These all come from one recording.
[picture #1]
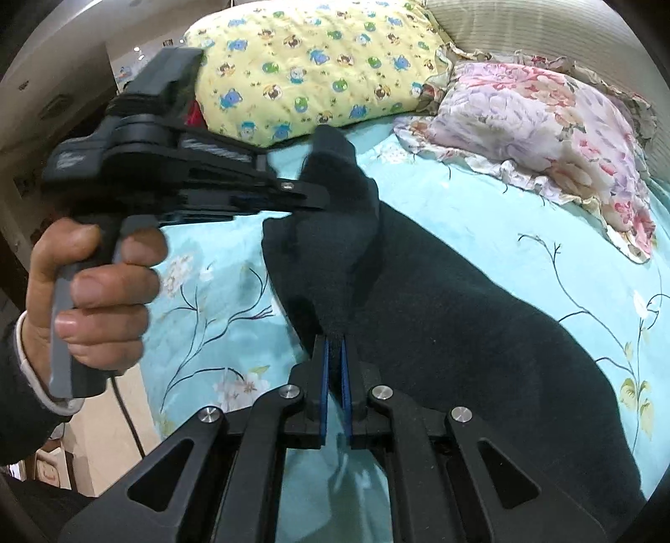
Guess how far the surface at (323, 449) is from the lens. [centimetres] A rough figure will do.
14 centimeters.

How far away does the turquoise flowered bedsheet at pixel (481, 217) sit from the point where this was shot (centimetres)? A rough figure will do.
25 centimeters.

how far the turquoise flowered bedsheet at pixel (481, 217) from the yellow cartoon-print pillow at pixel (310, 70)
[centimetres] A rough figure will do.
35 centimeters.

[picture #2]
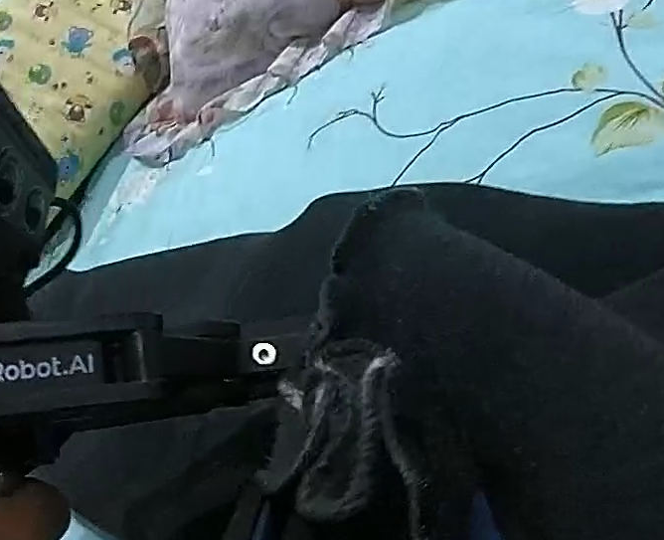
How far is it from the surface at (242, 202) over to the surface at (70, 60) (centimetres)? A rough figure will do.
35 centimeters.

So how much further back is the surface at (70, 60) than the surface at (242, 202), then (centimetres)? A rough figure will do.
20 centimeters.

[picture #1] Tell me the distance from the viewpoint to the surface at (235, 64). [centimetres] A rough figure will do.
29 centimeters.

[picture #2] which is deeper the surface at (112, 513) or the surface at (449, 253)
The surface at (112, 513).

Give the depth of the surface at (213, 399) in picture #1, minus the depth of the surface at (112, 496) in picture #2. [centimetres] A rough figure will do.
-7 centimeters.

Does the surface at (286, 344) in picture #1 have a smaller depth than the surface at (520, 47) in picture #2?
Yes.

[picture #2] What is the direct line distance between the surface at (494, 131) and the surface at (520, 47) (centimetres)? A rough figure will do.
7 centimeters.

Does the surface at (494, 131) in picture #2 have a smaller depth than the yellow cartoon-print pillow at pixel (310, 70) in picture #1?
Yes.

